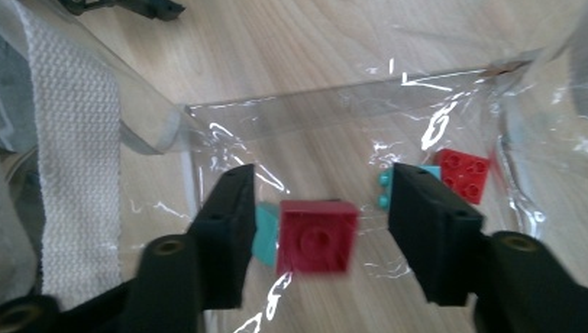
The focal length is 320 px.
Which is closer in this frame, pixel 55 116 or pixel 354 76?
pixel 55 116

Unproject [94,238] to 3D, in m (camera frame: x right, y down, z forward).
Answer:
(-0.077, 0.028, 0.122)

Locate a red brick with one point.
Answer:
[316,235]

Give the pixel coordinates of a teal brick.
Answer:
(262,230)

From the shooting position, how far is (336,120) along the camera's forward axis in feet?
0.773

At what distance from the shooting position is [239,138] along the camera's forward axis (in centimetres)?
24.0

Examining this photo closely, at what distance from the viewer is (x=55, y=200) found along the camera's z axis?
115 mm

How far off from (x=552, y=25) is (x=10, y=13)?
12.21 inches

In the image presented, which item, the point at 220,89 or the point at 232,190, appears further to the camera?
the point at 220,89

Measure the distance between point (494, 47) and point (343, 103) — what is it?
11.8cm

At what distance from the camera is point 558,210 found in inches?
8.78

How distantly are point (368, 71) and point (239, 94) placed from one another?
9.9 cm

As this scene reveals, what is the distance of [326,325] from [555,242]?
0.575 feet

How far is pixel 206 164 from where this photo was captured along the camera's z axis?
24.2 cm

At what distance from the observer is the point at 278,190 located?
0.779 feet

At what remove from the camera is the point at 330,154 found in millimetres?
235

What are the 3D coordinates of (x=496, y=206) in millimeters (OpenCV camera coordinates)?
(146, 29, 225)

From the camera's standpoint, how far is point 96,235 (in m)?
0.123
